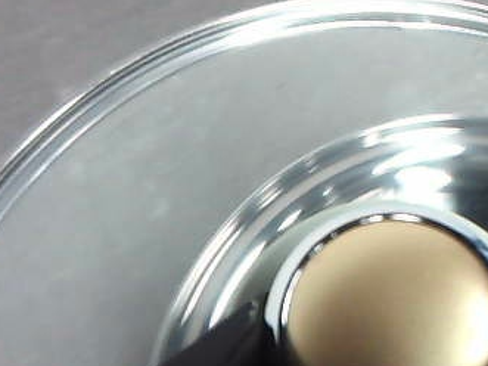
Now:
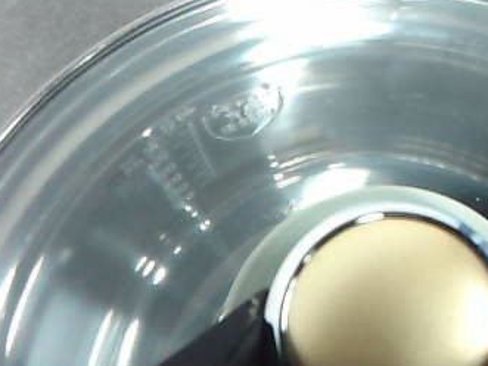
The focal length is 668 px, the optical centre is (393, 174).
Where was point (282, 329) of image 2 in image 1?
moved
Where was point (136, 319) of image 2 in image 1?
hidden
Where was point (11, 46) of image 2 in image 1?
[197, 169]
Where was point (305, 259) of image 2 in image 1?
moved
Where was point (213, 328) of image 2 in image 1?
on the gripper
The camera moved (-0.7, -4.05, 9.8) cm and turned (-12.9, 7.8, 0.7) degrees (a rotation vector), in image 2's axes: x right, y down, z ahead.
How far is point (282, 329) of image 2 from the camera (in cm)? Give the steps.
Match in image 1: it moved, so can't triangulate
Depth ≈ 11.3 cm
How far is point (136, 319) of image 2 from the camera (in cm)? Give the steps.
Match in image 1: hidden, so can't triangulate
Depth ≈ 21.3 cm
